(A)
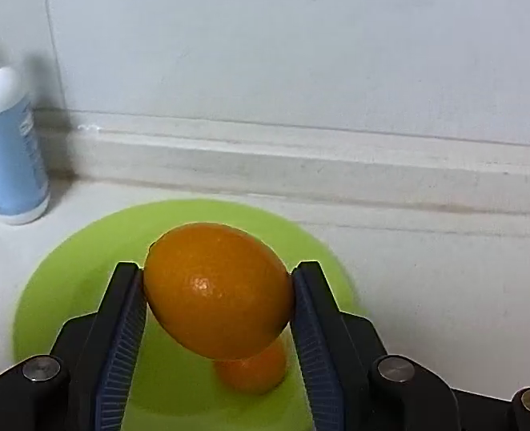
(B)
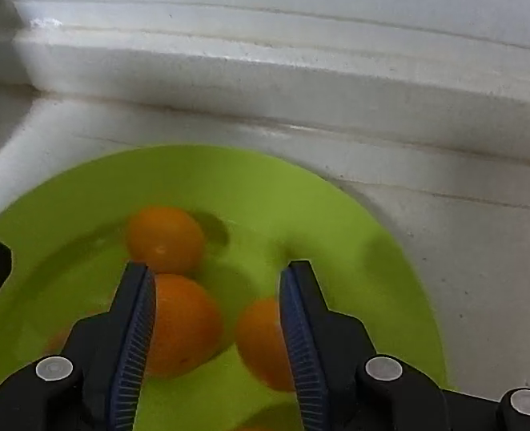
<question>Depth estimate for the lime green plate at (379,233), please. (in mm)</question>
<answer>From where the picture was taken, the lime green plate at (379,233) is about 203 millimeters away.</answer>
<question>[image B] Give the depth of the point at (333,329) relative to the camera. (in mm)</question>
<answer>The estimated depth of the point at (333,329) from the camera is 96 millimeters.</answer>
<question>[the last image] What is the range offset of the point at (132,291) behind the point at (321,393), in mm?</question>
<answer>The point at (132,291) sits deeper in the scene than the point at (321,393), by 26 millimeters.</answer>
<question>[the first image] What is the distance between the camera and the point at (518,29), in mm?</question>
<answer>The point at (518,29) lies at roughly 321 millimeters from the camera.</answer>
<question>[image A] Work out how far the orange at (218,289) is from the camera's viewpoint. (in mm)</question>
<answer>The depth of the orange at (218,289) is 108 millimeters.</answer>
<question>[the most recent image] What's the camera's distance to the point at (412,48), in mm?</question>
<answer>From the look of it, the point at (412,48) is 215 millimeters from the camera.</answer>
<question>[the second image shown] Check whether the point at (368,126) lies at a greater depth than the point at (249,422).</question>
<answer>Yes.</answer>
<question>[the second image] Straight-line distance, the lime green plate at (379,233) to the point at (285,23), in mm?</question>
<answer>From the lime green plate at (379,233) to the point at (285,23) it is 107 millimeters.</answer>
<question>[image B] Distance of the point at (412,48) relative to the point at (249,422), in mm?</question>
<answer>The actual distance between the point at (249,422) and the point at (412,48) is close to 177 millimeters.</answer>
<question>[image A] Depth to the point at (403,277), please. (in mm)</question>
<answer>From where the picture was taken, the point at (403,277) is about 360 millimeters away.</answer>
